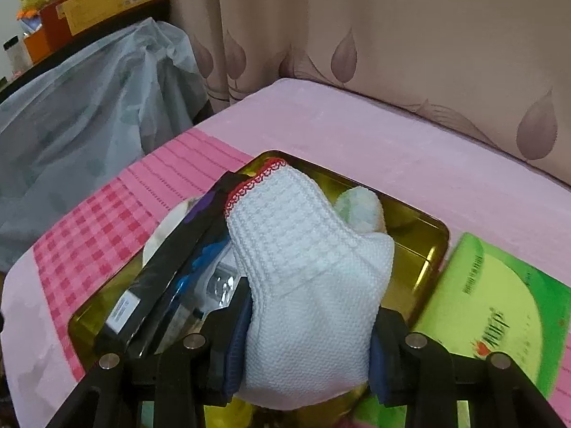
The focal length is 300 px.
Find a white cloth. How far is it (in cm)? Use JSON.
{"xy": [318, 277], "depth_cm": 10.2}
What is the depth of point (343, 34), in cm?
36.8
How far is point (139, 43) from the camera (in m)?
0.572
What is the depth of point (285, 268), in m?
0.105
